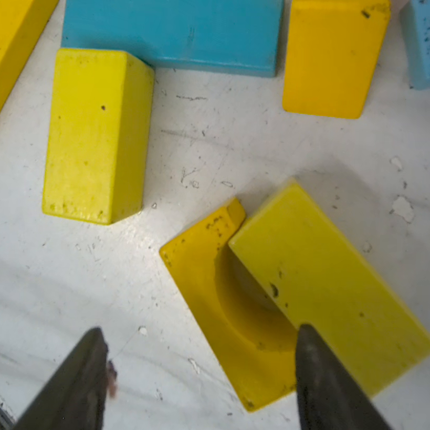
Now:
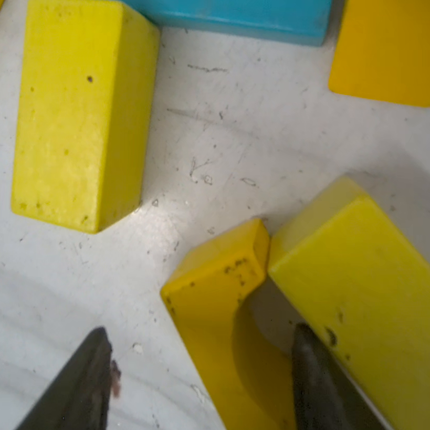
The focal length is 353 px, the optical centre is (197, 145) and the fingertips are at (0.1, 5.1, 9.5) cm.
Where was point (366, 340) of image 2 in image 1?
[298, 290]
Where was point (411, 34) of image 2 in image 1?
[333, 66]
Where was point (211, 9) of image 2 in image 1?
[192, 54]
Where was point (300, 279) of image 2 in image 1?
[251, 247]
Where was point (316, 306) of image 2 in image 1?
[263, 267]
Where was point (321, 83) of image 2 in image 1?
[277, 104]
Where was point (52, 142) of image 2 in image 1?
[75, 156]
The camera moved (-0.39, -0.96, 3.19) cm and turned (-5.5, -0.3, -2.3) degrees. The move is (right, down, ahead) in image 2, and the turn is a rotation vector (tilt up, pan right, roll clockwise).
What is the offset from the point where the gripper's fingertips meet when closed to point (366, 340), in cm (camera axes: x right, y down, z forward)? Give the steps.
Same point in image 1: (298, 290)
Lens distortion: small
With the camera's turn undone = (298, 290) rotated by (5.5, 0.3, 2.3) degrees = (291, 256)
Disparity in y = 256 − 340 = -84 px
Pixels from centre = 256 − 145 = 111 px
Depth = (focal length × move down − pixels from centre × move ahead) ÷ disparity = (353 × (-0.96) − 111 × 3.19) ÷ (-84) = (-338.88 − 354.09) ÷ (-84) = -692.97 ÷ (-84) = 8.2 cm
Right of the camera ≈ 4.0 cm
Down from the camera ≈ 4.3 cm
From the fingertips = (right, down, depth) − fingertips = (4.0, 4.3, 8.2) − (0.1, 5.1, 9.5) = (3.9, -0.8, -1.3) cm
Would closing now pinch that exact spot? maybe
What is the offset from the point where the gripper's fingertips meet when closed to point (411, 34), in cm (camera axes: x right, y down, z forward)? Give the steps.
Same point in image 1: (333, 66)
Lens distortion: small
With the camera's turn undone = (333, 66) rotated by (5.5, 0.3, 2.3) degrees = (343, 35)
Disparity in x = 343 − 411 = -68 px
Pixels from centre = 343 − 197 = 146 px
Depth = (focal length × move right − pixels from centre × move ahead) ÷ disparity = (353 × (-0.39) − 146 × 3.19) ÷ (-68) = (-137.67 − 465.74) ÷ (-68) = -603.41 ÷ (-68) = 8.9 cm
Right of the camera ≈ 5.4 cm
Down from the camera ≈ -2.6 cm
From the fingertips = (right, down, depth) − fingertips = (5.4, -2.6, 8.9) − (0.1, 5.1, 9.5) = (5.3, -7.7, -0.6) cm
Would closing now pinch that exact spot? no
